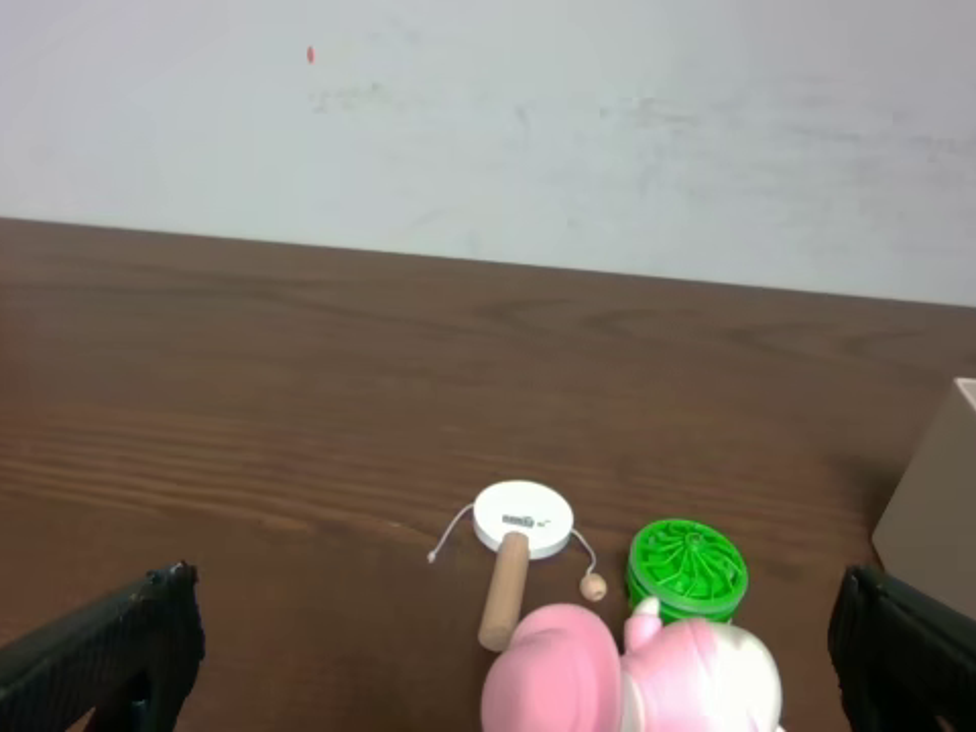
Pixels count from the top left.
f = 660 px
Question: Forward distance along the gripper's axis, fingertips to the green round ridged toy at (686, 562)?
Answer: 15.3 cm

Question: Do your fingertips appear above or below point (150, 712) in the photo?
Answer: Above

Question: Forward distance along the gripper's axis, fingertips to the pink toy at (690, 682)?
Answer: 8.3 cm

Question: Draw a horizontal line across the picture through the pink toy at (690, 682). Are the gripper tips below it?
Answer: No

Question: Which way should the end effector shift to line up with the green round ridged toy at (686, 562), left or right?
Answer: Right

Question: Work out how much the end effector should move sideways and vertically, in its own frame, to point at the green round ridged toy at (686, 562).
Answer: Right 7.9 cm, down 13.3 cm

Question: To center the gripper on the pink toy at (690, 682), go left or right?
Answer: Right

